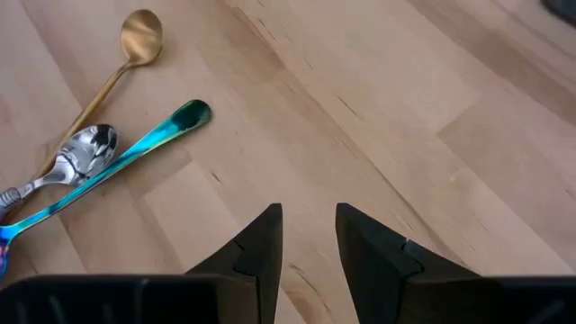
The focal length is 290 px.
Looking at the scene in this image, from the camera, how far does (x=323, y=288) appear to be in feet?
0.547

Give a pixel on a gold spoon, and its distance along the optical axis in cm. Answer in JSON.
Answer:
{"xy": [135, 40], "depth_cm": 21.3}

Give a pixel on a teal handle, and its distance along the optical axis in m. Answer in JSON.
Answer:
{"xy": [144, 143], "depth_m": 0.191}

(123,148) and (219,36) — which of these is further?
(219,36)

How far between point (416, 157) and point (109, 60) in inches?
9.36

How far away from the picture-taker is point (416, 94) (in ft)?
0.664

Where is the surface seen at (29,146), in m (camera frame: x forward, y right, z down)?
(0.206, -0.183, -0.013)

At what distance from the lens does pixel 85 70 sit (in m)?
0.224

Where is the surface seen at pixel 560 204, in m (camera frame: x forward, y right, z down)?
(0.174, 0.165, 0.024)

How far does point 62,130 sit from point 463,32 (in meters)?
0.303

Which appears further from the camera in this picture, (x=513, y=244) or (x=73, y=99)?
(x=73, y=99)

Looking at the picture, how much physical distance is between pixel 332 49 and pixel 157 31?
5.08 inches

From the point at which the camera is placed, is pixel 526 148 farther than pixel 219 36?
No

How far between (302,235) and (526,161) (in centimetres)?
15.0

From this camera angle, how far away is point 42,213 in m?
0.176

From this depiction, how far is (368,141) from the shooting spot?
0.193 metres

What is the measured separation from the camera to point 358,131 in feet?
0.643

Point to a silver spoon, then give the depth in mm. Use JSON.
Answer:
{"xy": [83, 150], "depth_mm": 187}

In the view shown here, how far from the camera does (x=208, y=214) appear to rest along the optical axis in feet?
0.604

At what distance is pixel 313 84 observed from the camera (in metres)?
0.209
